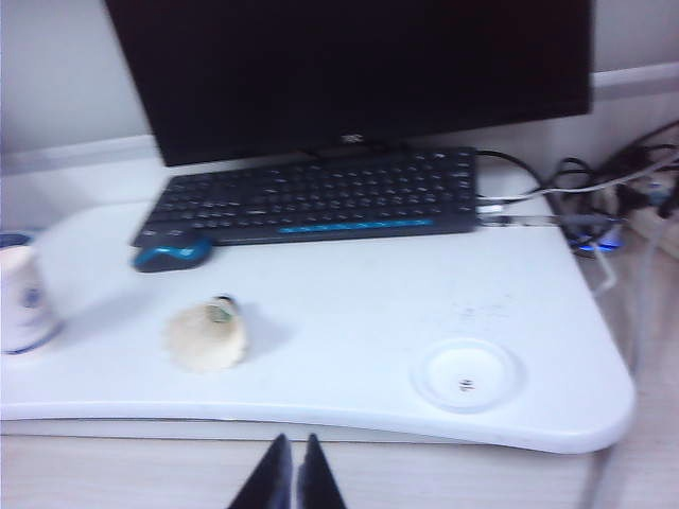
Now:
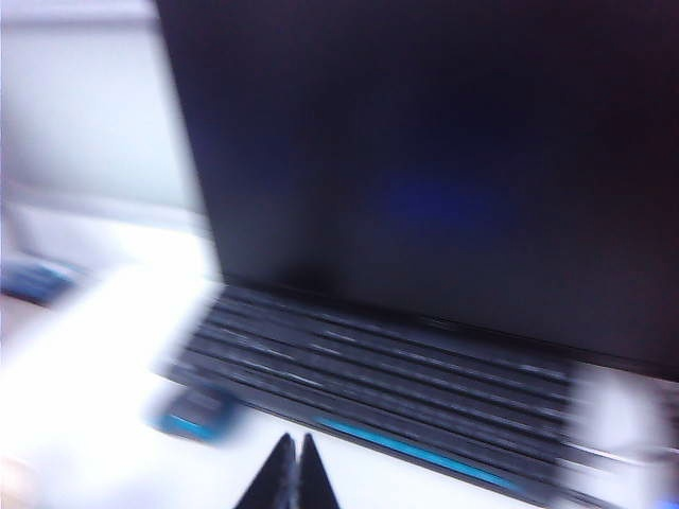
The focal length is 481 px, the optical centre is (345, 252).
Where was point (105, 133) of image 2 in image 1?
[52, 79]
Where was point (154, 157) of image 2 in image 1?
[99, 90]
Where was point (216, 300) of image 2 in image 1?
[177, 190]
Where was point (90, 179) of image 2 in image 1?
[43, 134]
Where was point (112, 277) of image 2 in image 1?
[77, 217]
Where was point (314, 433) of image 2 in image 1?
[281, 245]
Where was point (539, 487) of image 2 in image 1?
[464, 218]
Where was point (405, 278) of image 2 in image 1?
[327, 102]
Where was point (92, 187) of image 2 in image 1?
[46, 142]
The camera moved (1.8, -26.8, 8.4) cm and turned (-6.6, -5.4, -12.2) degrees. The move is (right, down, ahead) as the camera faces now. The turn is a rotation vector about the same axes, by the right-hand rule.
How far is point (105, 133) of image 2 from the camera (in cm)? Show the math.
Same point in image 1: (52, 79)
Lens distortion: small
With the camera's turn undone = (52, 79) rotated by (6.6, 5.4, 12.2) degrees = (145, -31)
Parallax in y = -31 − 133 = -164 px
Pixels from centre = -31 − 252 = -283 px
Depth = (focal length × move down − pixels from centre × move ahead) ÷ parallax = (481 × (-26.8) − (-283) × 8.4) ÷ (-164) = (-12890.8 − (-2377.2)) ÷ (-164) = -10513.6 ÷ (-164) = 64.1 cm
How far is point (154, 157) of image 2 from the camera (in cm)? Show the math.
Same point in image 1: (99, 90)
Lens distortion: small
With the camera's turn undone = (99, 90) rotated by (6.6, 5.4, 12.2) degrees = (188, -11)
Parallax in y = -11 − 157 = -168 px
Pixels from centre = -11 − 252 = -263 px
Depth = (focal length × move down − pixels from centre × move ahead) ÷ parallax = (481 × (-26.8) − (-263) × 8.4) ÷ (-168) = (-12890.8 − (-2209.2)) ÷ (-168) = -10681.6 ÷ (-168) = 63.6 cm
